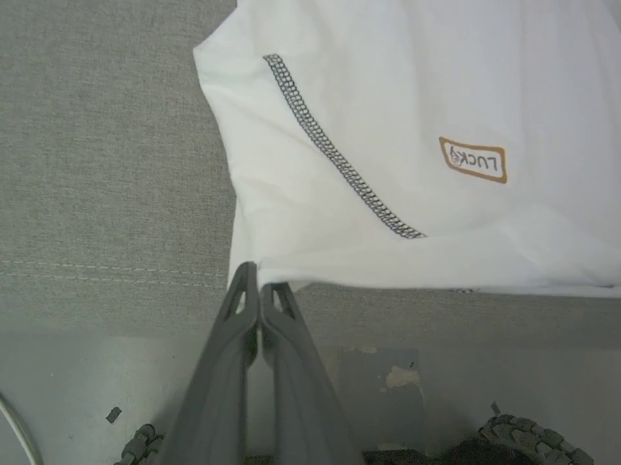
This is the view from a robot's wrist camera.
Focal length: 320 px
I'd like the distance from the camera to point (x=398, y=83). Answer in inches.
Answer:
7.9
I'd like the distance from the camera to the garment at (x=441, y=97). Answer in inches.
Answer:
8.1
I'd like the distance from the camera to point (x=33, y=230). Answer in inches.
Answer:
6.2
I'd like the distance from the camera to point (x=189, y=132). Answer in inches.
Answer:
6.7
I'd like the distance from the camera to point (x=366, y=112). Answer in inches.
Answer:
7.6
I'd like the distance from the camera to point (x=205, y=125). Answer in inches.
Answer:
6.7
